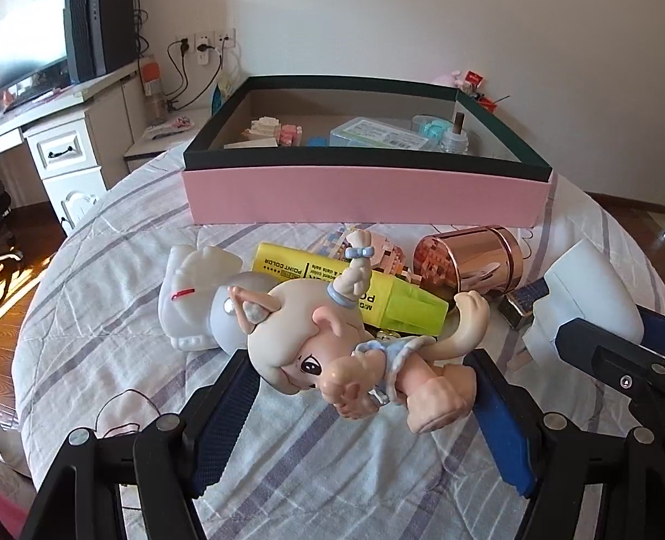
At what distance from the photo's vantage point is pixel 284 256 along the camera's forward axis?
17.4 cm

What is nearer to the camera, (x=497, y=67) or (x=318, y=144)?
(x=318, y=144)

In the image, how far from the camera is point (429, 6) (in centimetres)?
102.0

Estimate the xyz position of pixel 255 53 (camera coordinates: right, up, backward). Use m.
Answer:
(-0.328, 0.868, -1.131)

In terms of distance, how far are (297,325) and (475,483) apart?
4.20 inches

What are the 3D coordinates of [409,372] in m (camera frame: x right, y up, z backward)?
(0.021, -0.029, -0.088)

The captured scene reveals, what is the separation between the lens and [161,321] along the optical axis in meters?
0.148

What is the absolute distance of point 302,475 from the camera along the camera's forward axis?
0.121 meters

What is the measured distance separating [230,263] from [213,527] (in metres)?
0.120

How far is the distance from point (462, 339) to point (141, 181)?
12.37 inches

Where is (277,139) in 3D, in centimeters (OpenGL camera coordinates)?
(-5.5, 12.7, -30.8)

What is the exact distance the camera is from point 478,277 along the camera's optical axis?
16.3cm

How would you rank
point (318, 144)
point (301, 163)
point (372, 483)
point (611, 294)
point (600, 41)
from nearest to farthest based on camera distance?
point (611, 294) < point (372, 483) < point (301, 163) < point (318, 144) < point (600, 41)

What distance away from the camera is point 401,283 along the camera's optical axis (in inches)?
6.28

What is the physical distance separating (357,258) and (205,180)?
163 mm

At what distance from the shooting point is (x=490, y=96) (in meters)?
1.309

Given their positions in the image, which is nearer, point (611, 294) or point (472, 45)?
point (611, 294)

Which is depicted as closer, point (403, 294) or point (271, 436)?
point (271, 436)

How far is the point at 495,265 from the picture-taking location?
0.167m

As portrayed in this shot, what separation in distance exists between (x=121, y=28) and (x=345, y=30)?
2.909ft

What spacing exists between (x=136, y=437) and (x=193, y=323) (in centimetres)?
8.0

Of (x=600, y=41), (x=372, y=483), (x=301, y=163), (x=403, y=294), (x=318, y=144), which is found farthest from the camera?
(x=600, y=41)

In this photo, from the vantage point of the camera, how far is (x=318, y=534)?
102mm
